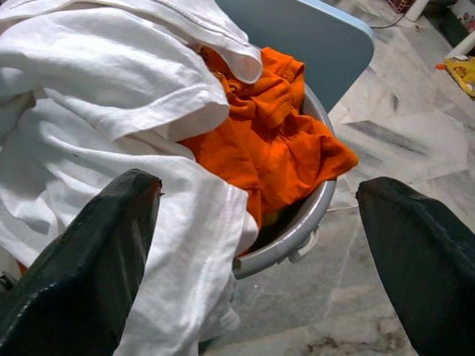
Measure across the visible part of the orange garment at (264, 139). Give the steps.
Real size ≈ 17.2 cm
Edge pixels: (206, 48), (302, 197)
Size in the image = √((302 − 206)² + (197 − 48)²) = 177 px
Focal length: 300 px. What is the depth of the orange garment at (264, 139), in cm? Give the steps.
Depth = focal length × real size / size in the image = 300 × 17.2 / 177 = 29.2 cm
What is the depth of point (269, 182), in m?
0.299
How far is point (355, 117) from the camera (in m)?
1.166
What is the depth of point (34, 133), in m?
0.180
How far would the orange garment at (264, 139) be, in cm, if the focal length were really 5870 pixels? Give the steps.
Depth = focal length × real size / size in the image = 5870 × 17.2 / 177 = 570.4 cm
